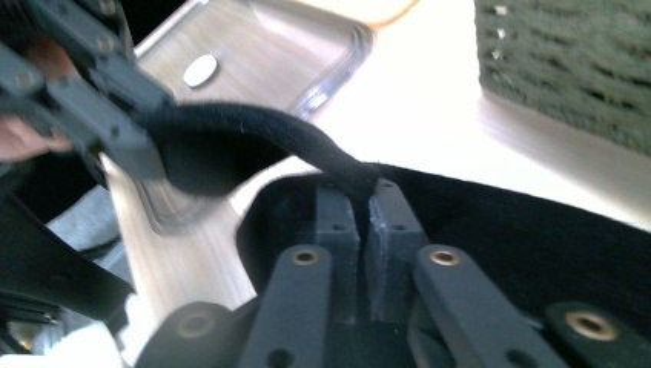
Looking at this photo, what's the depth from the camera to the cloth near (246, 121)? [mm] approx. 90 millimetres
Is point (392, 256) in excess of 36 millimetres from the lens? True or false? true
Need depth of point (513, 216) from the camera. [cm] approx. 12.4 centimetres
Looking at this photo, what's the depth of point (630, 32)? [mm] approx. 103 millimetres
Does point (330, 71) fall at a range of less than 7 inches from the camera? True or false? false
